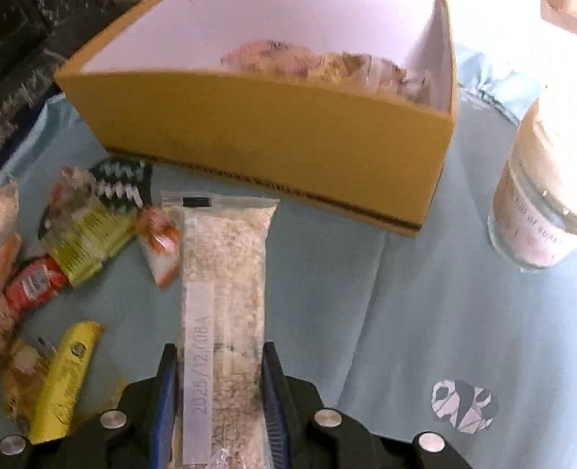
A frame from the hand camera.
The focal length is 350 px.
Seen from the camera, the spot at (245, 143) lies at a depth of 24.2 cm.
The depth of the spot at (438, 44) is 30.9 cm.
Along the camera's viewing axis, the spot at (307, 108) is 19.0 cm out.
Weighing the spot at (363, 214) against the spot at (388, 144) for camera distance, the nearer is the spot at (388, 144).
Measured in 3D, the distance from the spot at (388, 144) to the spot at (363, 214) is 7.8 cm.
